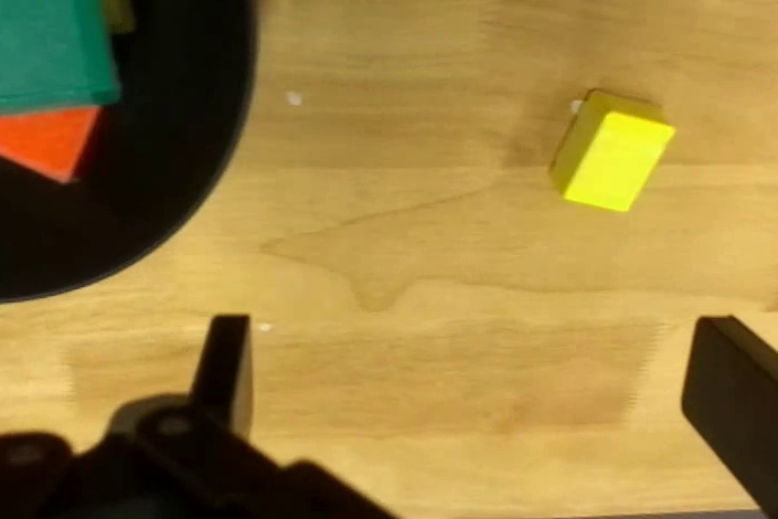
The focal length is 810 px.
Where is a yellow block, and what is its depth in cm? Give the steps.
Location: (620, 133)
Endpoints: (583, 202), (637, 101)
Span in pixels = sqrt((637 - 583)^2 + (202 - 101)^2) = 115 px
True span ≈ 4.0 cm
Distance from the camera = focal length * true span / span in pixels = 810 * 4.0 / 115 = 28.2 cm
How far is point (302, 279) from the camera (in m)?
0.340
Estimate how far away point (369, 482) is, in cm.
42.1
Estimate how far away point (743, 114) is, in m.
0.310
